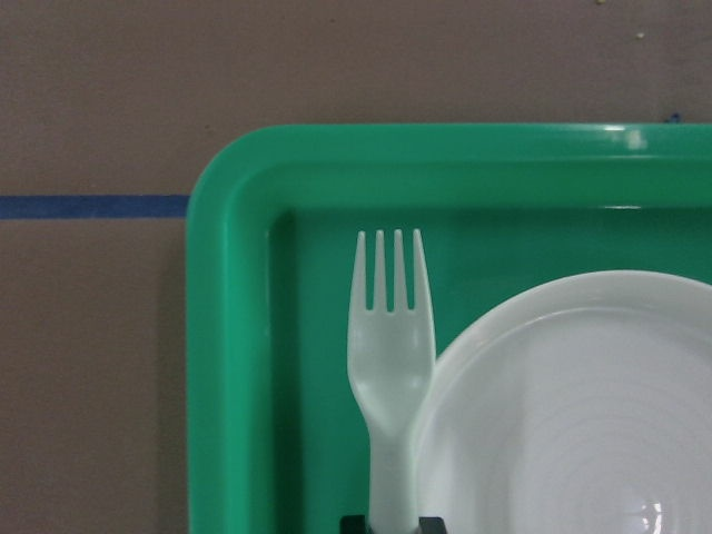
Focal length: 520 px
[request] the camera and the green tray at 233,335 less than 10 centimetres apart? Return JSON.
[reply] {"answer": false}
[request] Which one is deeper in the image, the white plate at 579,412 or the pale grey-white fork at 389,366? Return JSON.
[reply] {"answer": "white plate"}
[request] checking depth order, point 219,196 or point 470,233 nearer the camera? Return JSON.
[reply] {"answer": "point 219,196"}
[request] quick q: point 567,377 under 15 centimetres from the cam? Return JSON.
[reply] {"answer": false}
